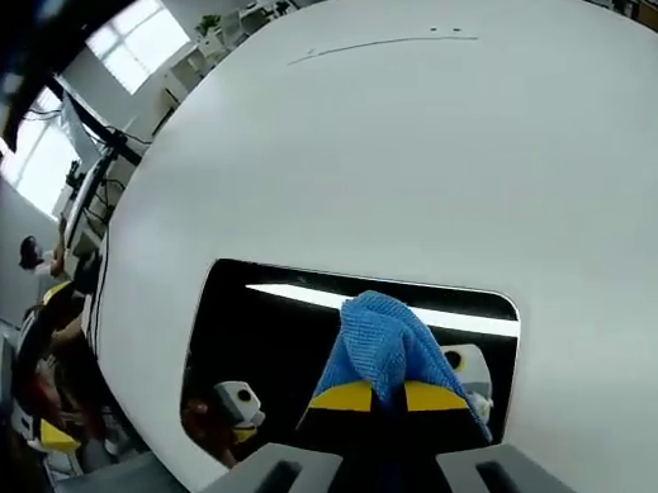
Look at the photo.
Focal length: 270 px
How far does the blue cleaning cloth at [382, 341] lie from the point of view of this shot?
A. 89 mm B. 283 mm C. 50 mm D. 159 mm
A
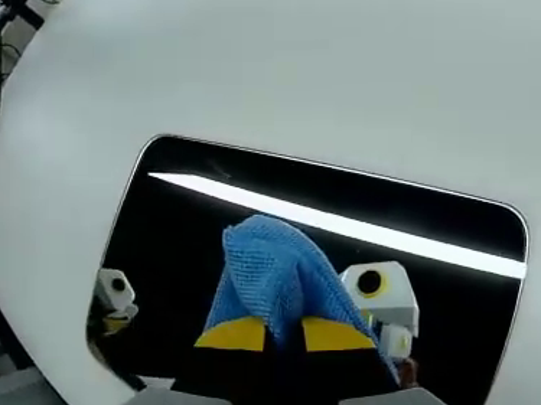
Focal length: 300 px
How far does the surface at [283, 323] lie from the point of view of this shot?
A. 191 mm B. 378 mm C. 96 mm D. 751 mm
C
